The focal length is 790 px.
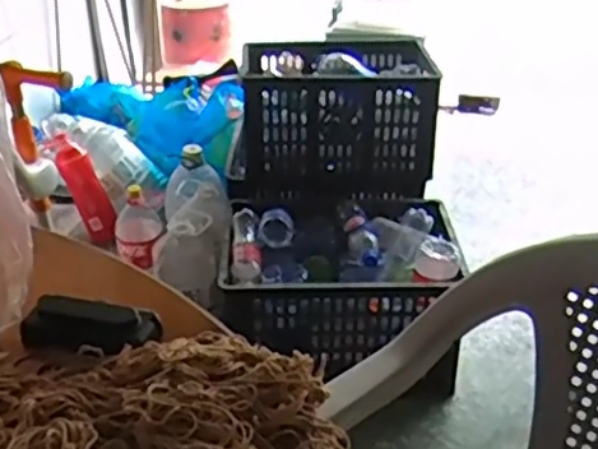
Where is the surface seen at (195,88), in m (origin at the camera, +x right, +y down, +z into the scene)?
(-0.297, -0.390, 2.260)

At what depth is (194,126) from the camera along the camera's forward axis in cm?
222.1

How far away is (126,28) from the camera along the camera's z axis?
2795 millimetres

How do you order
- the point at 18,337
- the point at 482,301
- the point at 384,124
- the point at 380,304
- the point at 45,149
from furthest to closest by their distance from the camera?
1. the point at 45,149
2. the point at 384,124
3. the point at 380,304
4. the point at 482,301
5. the point at 18,337

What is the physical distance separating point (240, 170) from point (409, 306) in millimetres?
569

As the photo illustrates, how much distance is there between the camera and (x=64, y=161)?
2040 mm

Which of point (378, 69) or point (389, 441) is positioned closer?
point (389, 441)

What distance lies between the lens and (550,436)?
84.6 centimetres

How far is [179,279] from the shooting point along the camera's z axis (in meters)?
1.739

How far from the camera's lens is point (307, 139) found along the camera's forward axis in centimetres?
175.6

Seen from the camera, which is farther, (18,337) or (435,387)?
(435,387)

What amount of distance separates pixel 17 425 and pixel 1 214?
161 mm

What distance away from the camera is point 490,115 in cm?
277.3

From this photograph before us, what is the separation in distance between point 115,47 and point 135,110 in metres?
0.366

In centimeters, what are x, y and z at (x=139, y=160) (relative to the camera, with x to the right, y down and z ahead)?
(-43.6, -17.6, 215.5)

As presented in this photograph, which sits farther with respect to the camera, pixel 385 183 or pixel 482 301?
pixel 385 183

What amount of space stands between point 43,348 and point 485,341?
1350 mm

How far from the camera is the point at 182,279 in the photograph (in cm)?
173.6

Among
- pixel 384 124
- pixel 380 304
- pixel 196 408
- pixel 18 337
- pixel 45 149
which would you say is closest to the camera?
pixel 196 408

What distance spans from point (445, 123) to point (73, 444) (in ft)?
8.168

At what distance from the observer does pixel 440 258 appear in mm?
1531

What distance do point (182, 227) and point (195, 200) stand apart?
15.0 centimetres

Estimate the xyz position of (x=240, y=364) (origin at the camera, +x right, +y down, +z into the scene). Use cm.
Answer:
(-4.3, 10.2, 57.4)
